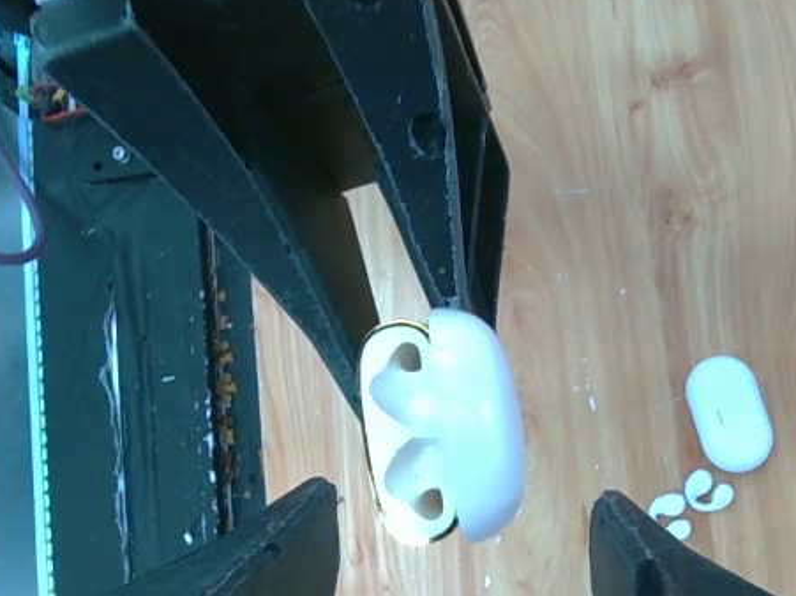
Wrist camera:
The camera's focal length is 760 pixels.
* **L/R offset to the charging case located at (445, 436) (centimetres):** 0.4 left
* **tool tip to the charging case located at (445, 436) along axis (centimetres):** 1.6
